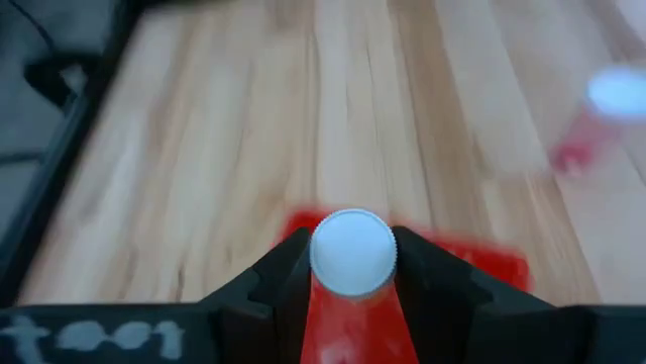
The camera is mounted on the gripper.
In the left-right direction, the white-capped pill bottle at <352, 251> is displaced from the claw by 0.2 centimetres left.
